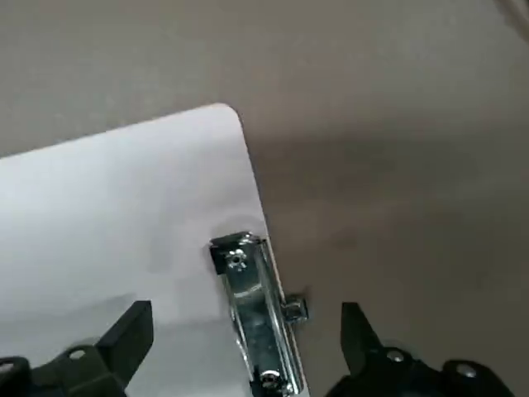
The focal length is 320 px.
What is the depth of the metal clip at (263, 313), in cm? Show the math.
True span ≈ 3.9 cm
Edge pixels: (233, 323), (304, 301)
Span in pixels = √((304 − 233)² + (323 − 301)²) = 74 px
Distance from the camera = focal length × true span / span in pixels = 320 × 3.9 / 74 = 16.9 cm
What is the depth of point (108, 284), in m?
0.164
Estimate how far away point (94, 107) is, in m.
0.147
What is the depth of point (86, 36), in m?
0.141
